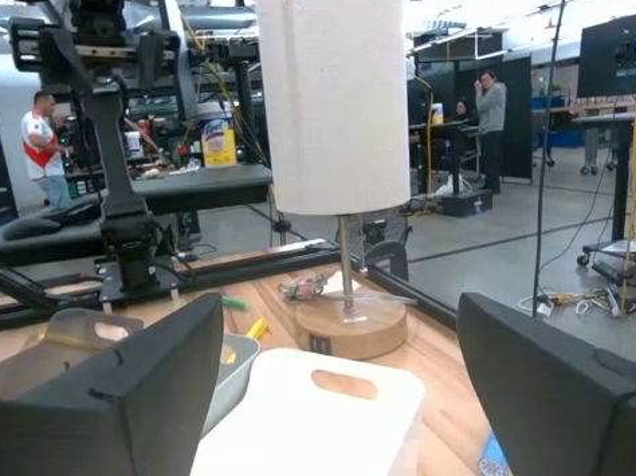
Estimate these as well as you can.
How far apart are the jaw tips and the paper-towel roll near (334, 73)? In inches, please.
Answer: 13.1 in
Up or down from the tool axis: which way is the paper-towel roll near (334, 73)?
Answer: up
